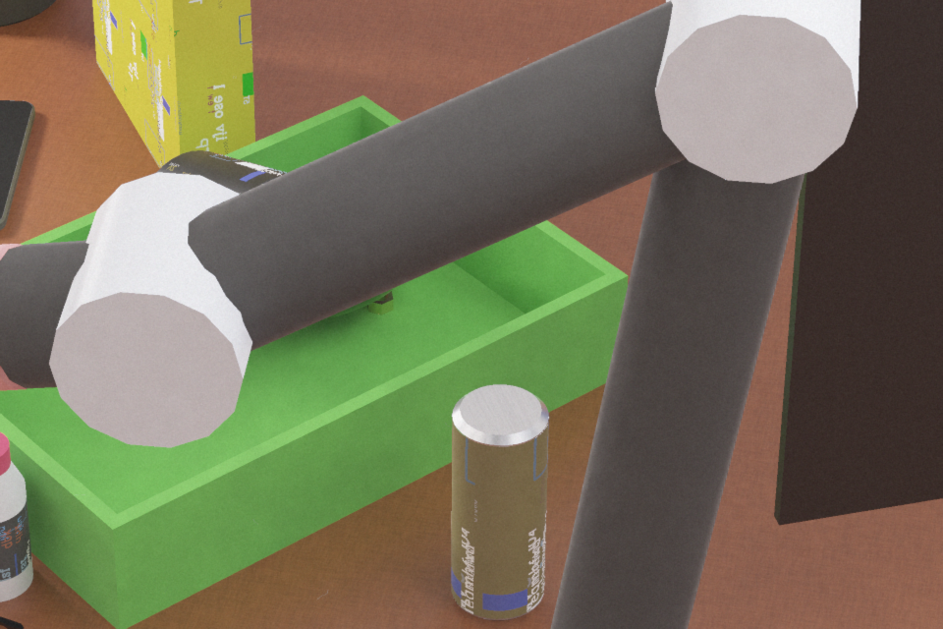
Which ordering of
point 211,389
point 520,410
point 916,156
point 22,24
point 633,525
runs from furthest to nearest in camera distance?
point 22,24 > point 520,410 > point 916,156 > point 633,525 > point 211,389

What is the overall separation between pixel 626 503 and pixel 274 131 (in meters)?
0.831

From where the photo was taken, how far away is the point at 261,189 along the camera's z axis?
4.841ft

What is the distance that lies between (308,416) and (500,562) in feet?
0.733

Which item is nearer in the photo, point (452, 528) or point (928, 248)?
point (928, 248)

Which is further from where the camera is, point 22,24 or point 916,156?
point 22,24

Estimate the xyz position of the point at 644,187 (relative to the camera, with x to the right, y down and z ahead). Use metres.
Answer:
(0.116, -0.085, 2.301)

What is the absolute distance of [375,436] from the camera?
78.94 inches

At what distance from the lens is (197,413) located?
1.471m

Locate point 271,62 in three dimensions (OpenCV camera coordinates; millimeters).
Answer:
(-141, -177, 2423)

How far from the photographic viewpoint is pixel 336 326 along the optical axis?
2167 mm

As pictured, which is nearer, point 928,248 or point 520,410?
point 928,248

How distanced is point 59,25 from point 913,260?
3.008ft

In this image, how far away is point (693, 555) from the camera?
1.600 m

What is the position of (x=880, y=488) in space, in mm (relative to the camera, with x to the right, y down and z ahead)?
(215, 92, 1810)

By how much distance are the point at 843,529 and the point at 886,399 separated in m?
0.255

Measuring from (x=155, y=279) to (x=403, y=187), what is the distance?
11.1 centimetres

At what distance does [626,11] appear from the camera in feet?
8.144

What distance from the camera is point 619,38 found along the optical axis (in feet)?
4.742

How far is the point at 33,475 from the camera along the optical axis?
194.9 centimetres

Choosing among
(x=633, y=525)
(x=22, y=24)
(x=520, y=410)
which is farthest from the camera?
(x=22, y=24)

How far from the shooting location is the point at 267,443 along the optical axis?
195.6 cm

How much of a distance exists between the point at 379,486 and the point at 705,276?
1.873ft
